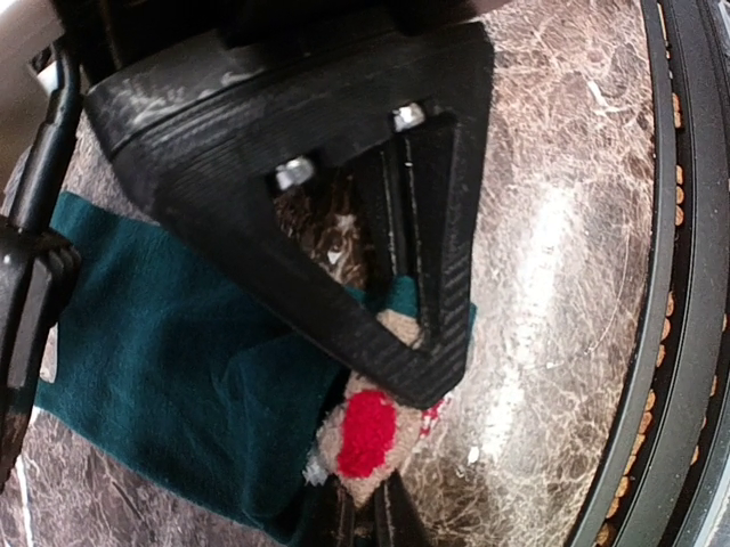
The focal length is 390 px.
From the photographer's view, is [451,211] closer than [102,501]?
Yes

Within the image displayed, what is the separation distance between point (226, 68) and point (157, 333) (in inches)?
3.79

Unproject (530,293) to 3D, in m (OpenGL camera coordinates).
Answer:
(0.051, -0.005, -0.107)

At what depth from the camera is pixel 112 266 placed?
122 mm

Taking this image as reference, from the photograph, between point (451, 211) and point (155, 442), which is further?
point (155, 442)

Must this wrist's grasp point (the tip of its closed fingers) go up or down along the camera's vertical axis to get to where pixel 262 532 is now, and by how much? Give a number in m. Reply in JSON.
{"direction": "down", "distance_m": 0.030}

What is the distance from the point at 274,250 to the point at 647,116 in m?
0.147

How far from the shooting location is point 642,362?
0.325ft

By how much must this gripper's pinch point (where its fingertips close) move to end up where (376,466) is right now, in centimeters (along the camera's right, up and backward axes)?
(0.2, 1.0, 1.2)

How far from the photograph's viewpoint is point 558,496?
9.5 centimetres

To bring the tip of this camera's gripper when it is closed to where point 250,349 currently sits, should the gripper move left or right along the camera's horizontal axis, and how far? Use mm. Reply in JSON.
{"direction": "left", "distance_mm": 31}

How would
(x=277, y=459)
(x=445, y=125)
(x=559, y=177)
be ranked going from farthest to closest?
(x=559, y=177), (x=277, y=459), (x=445, y=125)

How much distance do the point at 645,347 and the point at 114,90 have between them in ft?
0.467

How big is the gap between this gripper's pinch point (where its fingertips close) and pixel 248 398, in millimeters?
37

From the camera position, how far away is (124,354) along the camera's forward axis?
11.4 centimetres

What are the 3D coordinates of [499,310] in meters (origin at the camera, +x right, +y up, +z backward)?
(0.041, -0.010, -0.108)

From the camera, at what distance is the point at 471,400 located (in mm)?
104

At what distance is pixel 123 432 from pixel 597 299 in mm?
159

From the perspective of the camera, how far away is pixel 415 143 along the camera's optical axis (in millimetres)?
65

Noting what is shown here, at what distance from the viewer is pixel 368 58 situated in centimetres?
5.0

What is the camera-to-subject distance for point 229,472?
10.3 centimetres

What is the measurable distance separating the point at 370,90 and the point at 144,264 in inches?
4.05

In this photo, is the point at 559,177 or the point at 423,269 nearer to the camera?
the point at 423,269

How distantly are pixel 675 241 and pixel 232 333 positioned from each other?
0.152 m

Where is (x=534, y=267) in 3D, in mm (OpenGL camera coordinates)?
(53, 2, -109)

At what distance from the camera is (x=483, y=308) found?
10.8 centimetres

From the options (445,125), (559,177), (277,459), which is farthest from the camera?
(559,177)
